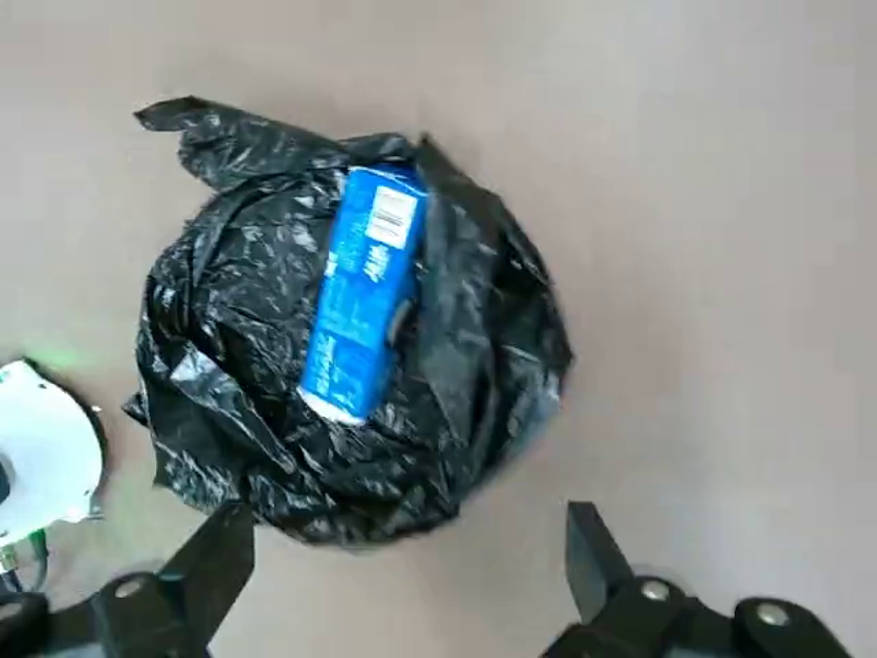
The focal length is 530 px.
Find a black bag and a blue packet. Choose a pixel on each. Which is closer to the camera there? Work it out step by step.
Black bag: at (229, 298), depth ≈ 46.4 cm
Blue packet: at (366, 288), depth ≈ 36.4 cm
Compare the depths: 36.4 < 46.4
Answer: blue packet
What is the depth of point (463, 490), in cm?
42.6
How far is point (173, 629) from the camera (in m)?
0.079
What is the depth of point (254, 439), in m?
0.470
